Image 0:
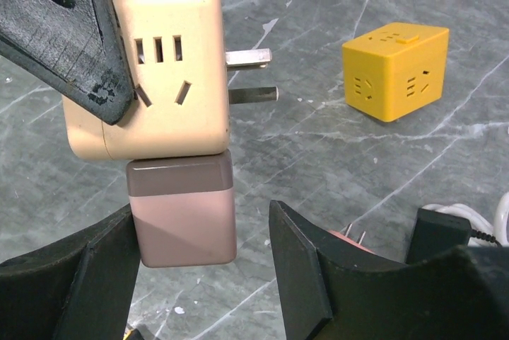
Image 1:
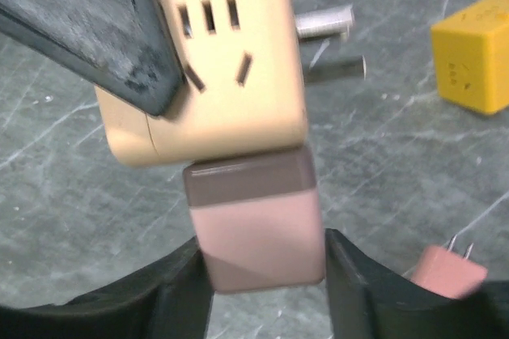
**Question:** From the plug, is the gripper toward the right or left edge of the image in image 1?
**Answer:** Left.

